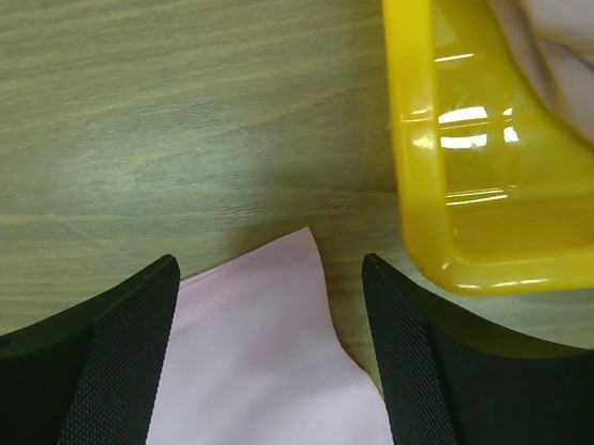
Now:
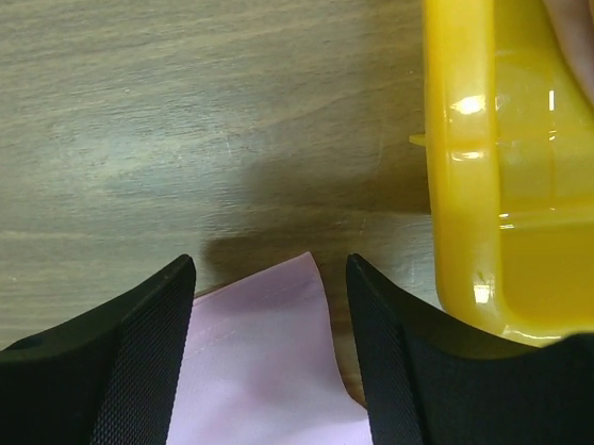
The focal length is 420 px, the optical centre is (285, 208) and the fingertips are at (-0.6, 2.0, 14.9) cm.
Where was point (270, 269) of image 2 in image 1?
[271, 243]
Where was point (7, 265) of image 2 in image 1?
[47, 244]
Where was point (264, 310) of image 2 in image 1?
[267, 280]
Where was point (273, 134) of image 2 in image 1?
[275, 127]
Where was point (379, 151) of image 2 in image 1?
[365, 140]
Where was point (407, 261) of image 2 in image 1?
[393, 233]
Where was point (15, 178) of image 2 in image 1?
[57, 168]
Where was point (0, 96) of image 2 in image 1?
[46, 98]
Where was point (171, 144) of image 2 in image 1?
[190, 136]
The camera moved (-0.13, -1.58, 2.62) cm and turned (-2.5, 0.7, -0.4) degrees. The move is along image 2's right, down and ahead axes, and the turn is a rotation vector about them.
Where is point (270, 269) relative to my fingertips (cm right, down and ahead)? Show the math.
In image 1: (271, 243)
Lens distortion: small
Without the rotation = (271, 243) rotated by (2.5, -0.7, 0.4) degrees = (266, 224)
Shift in y = 224 − 269 = -45 px
Pixels from centre = 224 − 208 = 16 px
Depth = (focal length × move down − pixels from centre × move ahead) ÷ shift = (420 × (-1.58) − 16 × 2.62) ÷ (-45) = (-663.6 − 41.92) ÷ (-45) = -705.52 ÷ (-45) = 15.7 cm
Right of the camera = (x − centre x) × depth ÷ focal length = (270 − 285) × 15.7 ÷ 420 = -0.6 cm
Down from the camera = (y − centre y) × depth ÷ focal length = (269 − 208) × 15.7 ÷ 420 = 2.3 cm
Offset = (right, down, depth) − fingertips = (-0.6, 2.3, 15.7) − (-0.6, 2.0, 14.9) = (0.0, 0.3, 0.8) cm
Between the fingers? yes
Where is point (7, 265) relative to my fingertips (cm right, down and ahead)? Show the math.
In image 1: (47, 244)
Lens distortion: small
Without the rotation = (47, 244) rotated by (2.5, -0.7, 0.4) degrees = (41, 224)
Shift in y = 224 − 265 = -41 px
Pixels from centre = 224 − 208 = 16 px
Depth = (focal length × move down − pixels from centre × move ahead) ÷ shift = (420 × (-1.58) − 16 × 2.62) ÷ (-41) = (-663.6 − 41.92) ÷ (-41) = -705.52 ÷ (-41) = 17.2 cm
Right of the camera = (x − centre x) × depth ÷ focal length = (7 − 285) × 17.2 ÷ 420 = -11.4 cm
Down from the camera = (y − centre y) × depth ÷ focal length = (265 − 208) × 17.2 ÷ 420 = 2.3 cm
Offset = (right, down, depth) − fingertips = (-11.4, 2.3, 17.2) − (-0.6, 2.0, 14.9) = (-10.8, 0.3, 2.3) cm
Between the fingers? no
